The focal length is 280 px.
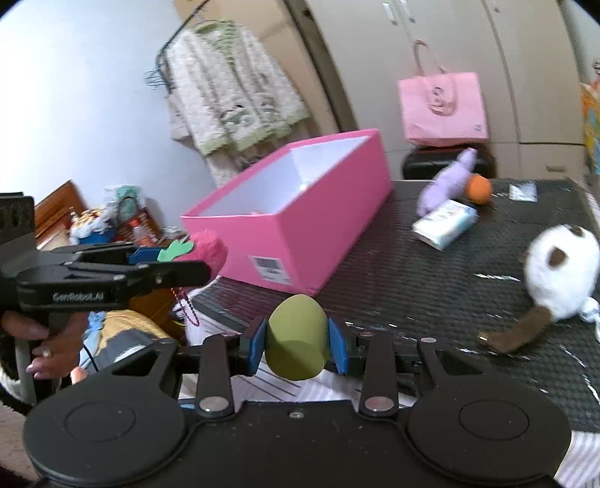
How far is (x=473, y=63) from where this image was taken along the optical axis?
2.229 ft

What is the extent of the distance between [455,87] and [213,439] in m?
1.100

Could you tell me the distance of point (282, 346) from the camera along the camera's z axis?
5.05 inches

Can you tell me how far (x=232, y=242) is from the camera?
33.8 cm

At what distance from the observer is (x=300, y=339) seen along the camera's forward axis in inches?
4.97

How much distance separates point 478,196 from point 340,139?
0.863 feet

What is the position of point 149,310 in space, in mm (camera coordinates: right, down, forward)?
(-672, 228, 1150)

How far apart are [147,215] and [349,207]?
1.251 meters

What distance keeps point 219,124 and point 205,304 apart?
2.904 ft

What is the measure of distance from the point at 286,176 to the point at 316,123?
947 millimetres

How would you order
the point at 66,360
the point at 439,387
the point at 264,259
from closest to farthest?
the point at 439,387, the point at 66,360, the point at 264,259

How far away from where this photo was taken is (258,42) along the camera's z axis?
1017 mm

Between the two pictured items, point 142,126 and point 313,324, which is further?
point 142,126

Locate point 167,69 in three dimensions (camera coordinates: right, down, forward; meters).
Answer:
(-0.748, -1.110, 1.220)

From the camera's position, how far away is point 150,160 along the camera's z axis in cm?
138.5

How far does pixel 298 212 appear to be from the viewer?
0.284m

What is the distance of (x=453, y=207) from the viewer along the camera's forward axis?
314 mm

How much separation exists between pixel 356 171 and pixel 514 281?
245 mm

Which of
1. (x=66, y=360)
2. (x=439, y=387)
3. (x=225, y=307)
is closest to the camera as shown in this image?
(x=439, y=387)

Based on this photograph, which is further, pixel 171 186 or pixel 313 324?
pixel 171 186

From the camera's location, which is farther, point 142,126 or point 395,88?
point 142,126

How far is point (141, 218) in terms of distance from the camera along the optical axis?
1262mm

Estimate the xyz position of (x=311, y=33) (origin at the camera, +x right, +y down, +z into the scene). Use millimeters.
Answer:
(81, -1163, 1082)
